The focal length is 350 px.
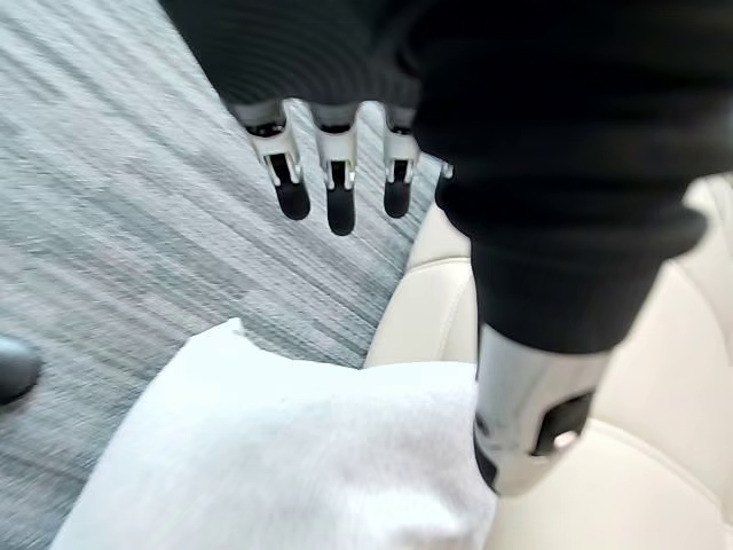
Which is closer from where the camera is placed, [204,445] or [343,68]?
[343,68]

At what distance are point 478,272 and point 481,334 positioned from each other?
0.052ft

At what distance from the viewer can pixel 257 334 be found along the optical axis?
0.461m

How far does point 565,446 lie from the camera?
80 mm

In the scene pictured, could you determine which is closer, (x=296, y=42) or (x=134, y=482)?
(x=296, y=42)

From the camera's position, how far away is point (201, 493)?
188 mm

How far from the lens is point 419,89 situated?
6.1 cm

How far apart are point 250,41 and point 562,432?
0.105 m

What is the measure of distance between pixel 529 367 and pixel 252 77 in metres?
0.087

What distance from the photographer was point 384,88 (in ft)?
0.230

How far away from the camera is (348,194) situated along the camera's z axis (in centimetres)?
17.8

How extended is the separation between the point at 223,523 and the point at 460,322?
0.963 feet

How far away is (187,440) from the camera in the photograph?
217mm

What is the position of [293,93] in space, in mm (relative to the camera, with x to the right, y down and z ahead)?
(-20, -45, 82)

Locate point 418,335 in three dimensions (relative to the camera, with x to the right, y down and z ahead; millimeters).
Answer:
(53, 66, 448)

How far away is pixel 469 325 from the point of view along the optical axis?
0.386 m

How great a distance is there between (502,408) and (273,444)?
0.514 feet

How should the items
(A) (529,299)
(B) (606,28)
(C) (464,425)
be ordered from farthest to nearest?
(C) (464,425)
(A) (529,299)
(B) (606,28)

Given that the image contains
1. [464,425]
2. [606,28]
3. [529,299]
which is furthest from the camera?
[464,425]

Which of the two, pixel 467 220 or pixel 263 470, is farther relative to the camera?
pixel 263 470

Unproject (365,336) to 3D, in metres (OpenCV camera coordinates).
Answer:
(-0.019, 0.085, 0.567)

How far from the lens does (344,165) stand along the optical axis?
16.1 cm

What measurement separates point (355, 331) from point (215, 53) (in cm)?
50.1
